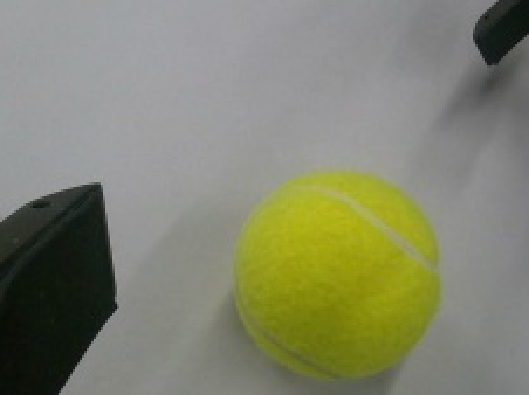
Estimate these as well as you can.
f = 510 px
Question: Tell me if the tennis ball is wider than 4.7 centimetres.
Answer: Yes.

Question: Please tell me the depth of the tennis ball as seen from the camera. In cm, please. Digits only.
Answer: 13.6

